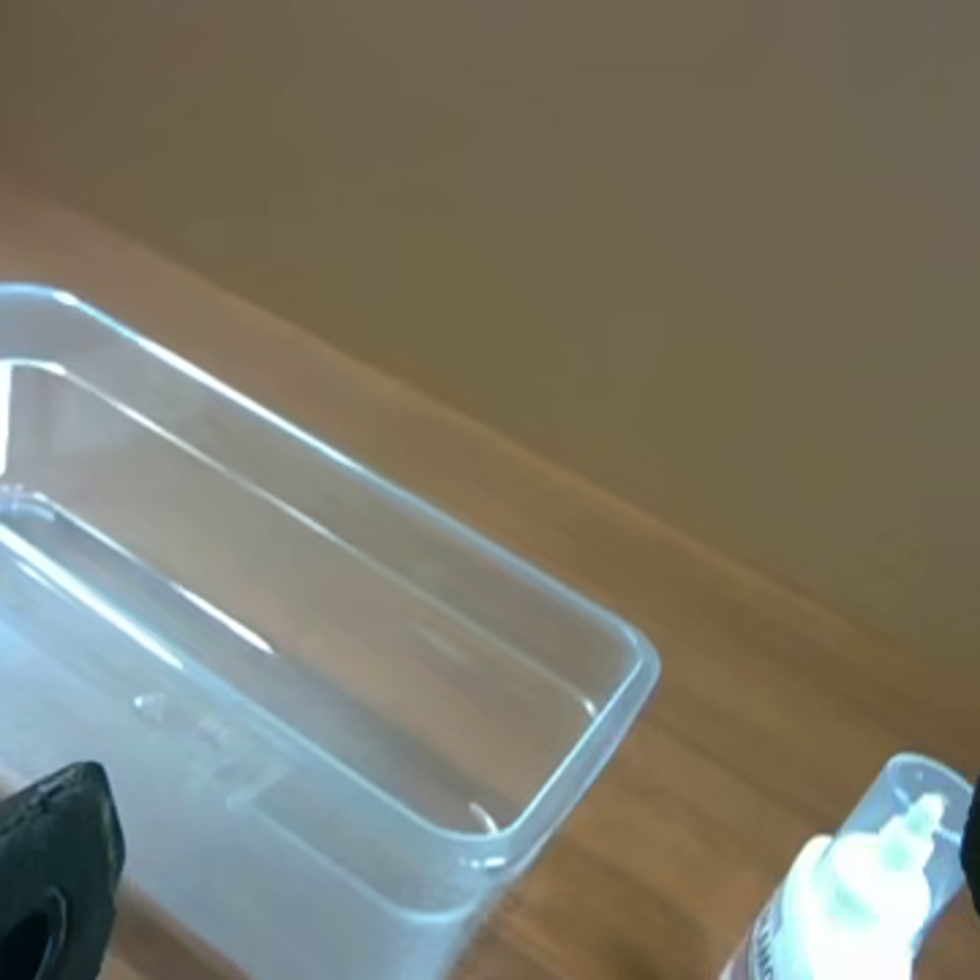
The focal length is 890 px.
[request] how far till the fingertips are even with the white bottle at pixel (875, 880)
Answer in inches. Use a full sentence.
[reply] Looking down the gripper's axis, the fingertips are behind the white bottle at pixel (875, 880) by 3.5 inches.
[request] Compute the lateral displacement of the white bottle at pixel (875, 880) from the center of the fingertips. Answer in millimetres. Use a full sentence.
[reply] The sideways correction needed to align the end effector with the white bottle at pixel (875, 880) is 77 millimetres to the right.
